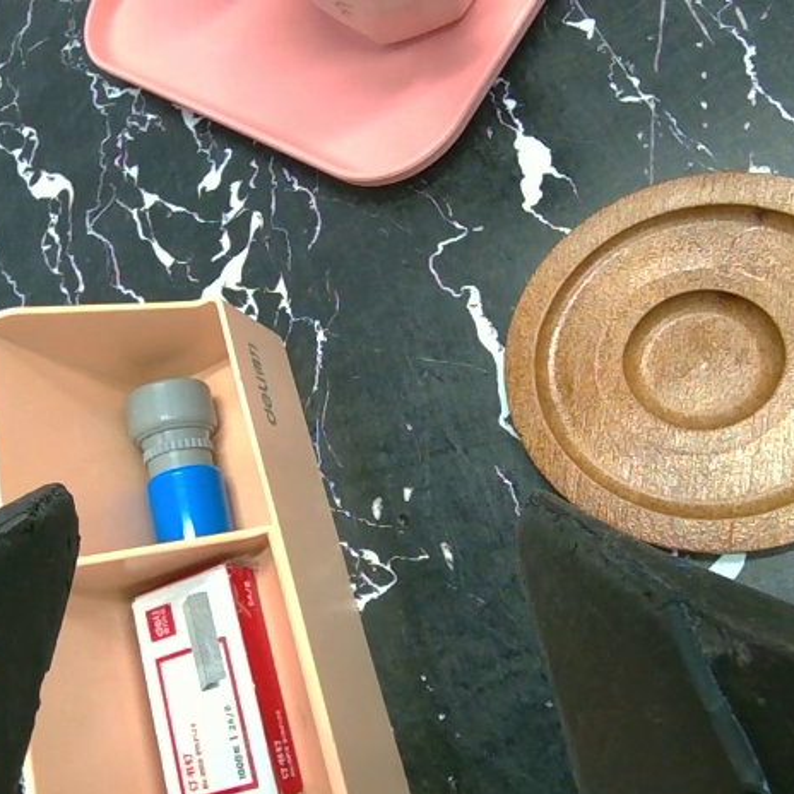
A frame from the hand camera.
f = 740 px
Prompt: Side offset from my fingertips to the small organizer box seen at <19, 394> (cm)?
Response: 8.8 left

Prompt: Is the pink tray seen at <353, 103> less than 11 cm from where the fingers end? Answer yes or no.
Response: No

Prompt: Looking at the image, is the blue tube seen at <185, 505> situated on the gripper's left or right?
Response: left

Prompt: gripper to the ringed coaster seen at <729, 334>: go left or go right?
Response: right

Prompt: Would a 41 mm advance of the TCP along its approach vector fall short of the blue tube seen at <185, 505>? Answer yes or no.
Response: Yes

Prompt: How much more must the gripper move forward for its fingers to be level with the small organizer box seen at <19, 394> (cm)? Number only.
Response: 7.2

